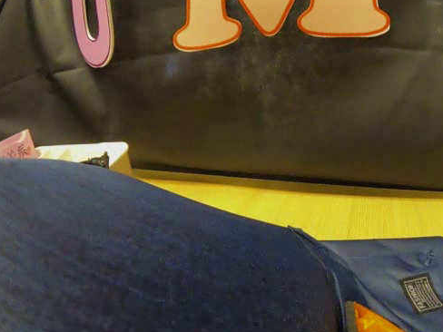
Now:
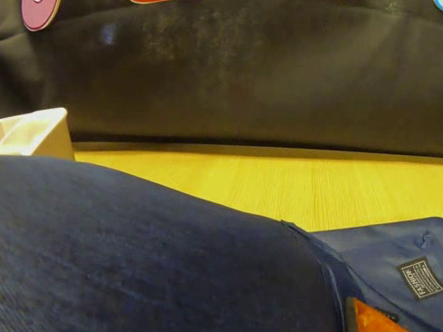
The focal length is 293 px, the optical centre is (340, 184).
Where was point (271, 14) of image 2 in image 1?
[305, 60]
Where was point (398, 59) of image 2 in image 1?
[430, 96]
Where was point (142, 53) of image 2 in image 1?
[195, 96]
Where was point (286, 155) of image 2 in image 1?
[329, 190]
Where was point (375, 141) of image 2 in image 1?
[415, 178]
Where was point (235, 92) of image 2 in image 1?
[280, 132]
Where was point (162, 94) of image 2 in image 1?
[215, 132]
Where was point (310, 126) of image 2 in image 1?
[350, 163]
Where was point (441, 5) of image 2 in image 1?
out of view
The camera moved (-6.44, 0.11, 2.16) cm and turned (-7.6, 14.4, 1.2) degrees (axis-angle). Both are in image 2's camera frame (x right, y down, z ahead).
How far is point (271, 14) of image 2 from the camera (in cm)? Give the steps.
In image 1: (305, 60)
Lens distortion: too large to triangulate
Depth by eye ≈ 35.5 cm
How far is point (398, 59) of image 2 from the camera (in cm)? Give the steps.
In image 1: (430, 96)
Lens distortion: too large to triangulate
Depth by eye ≈ 44.8 cm
